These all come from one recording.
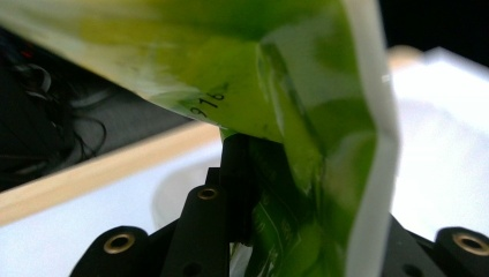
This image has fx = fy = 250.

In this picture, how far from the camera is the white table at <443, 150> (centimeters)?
Around 29.6 cm.
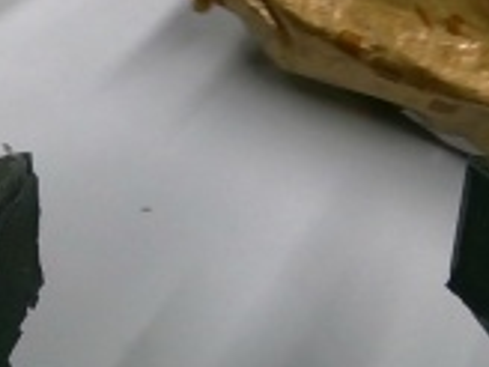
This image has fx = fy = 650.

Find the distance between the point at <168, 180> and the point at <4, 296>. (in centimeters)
Estimated: 8.1 cm.
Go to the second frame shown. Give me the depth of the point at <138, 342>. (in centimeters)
Estimated at 13.3 cm.
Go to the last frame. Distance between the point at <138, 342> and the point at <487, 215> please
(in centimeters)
Roughly 7.4 cm in a straight line.
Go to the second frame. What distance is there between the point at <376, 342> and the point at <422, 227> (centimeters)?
My estimate is 3.2 cm.
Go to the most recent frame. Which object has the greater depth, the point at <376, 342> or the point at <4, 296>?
It would be the point at <376, 342>.
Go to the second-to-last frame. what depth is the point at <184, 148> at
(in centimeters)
Around 31.6 cm.
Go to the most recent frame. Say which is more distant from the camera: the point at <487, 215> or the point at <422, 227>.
The point at <422, 227> lies farther out.
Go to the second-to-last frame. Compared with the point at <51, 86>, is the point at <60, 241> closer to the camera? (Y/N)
Y
